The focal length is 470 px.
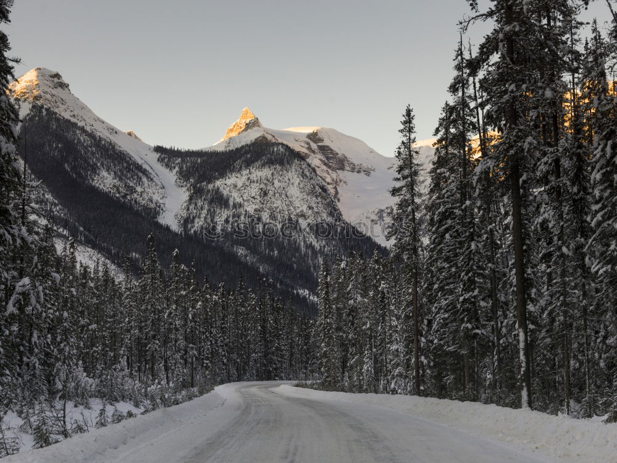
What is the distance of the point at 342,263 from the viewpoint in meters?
66.9

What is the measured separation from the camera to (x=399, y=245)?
28.6 meters

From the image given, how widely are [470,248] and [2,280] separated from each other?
68.4ft

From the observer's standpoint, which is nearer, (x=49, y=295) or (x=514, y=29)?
(x=514, y=29)

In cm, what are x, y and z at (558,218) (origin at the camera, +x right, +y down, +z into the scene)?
(1096, -57, 2049)

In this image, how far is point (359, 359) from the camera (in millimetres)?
56659

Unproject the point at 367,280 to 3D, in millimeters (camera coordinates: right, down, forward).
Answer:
(7198, 6004, 56629)

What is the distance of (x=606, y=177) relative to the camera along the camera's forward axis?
1751 centimetres

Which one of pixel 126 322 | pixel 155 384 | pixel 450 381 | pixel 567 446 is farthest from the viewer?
pixel 126 322

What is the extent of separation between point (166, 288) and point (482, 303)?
50.0 m

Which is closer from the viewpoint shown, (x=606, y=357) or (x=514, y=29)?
(x=514, y=29)

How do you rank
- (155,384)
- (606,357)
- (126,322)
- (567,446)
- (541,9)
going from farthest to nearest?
(126,322) → (155,384) → (606,357) → (541,9) → (567,446)

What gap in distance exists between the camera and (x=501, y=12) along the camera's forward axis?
17771 mm

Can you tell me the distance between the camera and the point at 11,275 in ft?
67.1

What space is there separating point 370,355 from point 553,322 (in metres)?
31.4

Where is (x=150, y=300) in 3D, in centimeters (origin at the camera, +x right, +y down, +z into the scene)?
(-1967, 861, 5802)

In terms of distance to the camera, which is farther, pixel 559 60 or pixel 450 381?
pixel 450 381

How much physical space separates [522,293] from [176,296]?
5011cm

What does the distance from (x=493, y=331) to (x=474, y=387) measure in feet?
13.0

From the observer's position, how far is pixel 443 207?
2676 centimetres

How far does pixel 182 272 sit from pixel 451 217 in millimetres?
41400

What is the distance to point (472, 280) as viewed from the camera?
80.5 ft

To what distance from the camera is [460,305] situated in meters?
24.6
